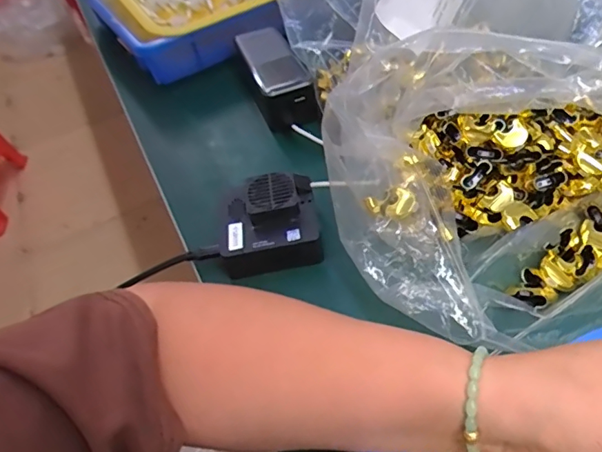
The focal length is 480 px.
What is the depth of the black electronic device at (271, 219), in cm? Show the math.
Edges: (271, 172), (271, 271)
Real size ≈ 8.1 cm
Size in the image = 271 - 172 = 99 px
Depth = focal length × real size / size in the image = 480 × 8.1 / 99 = 39.3 cm
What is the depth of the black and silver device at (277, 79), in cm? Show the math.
Edges: (265, 28), (298, 125)
Real size ≈ 11.4 cm
Size in the image = √((298 - 265)² + (125 - 28)²) = 102 px
Depth = focal length × real size / size in the image = 480 × 11.4 / 102 = 53.6 cm
